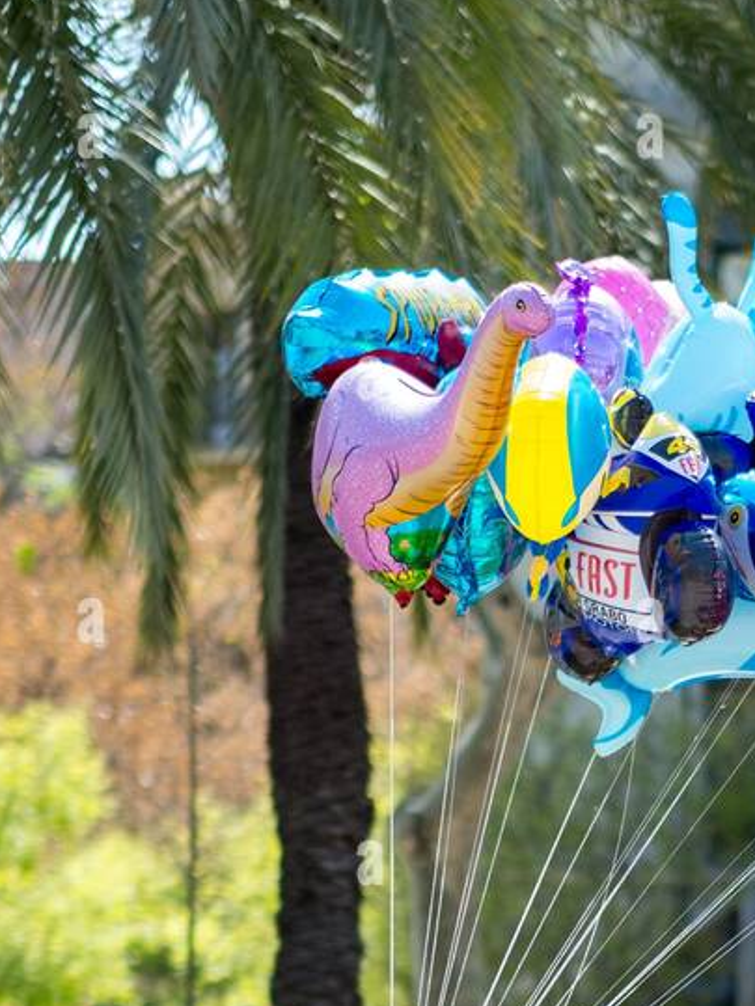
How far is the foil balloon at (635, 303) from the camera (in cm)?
1917.2
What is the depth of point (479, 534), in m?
19.906
